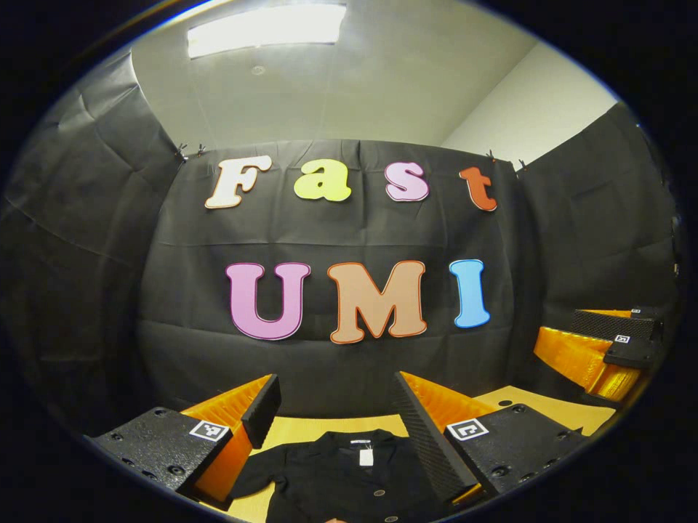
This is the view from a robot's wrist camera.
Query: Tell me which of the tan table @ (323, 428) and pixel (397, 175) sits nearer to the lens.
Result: tan table @ (323, 428)
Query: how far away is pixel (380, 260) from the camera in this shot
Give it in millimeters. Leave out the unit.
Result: 766
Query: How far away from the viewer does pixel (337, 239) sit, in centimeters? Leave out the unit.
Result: 79.2
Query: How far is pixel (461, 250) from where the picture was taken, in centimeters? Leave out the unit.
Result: 78.6
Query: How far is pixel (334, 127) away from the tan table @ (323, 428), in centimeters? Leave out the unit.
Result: 273.3
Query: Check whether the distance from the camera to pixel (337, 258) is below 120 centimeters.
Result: Yes
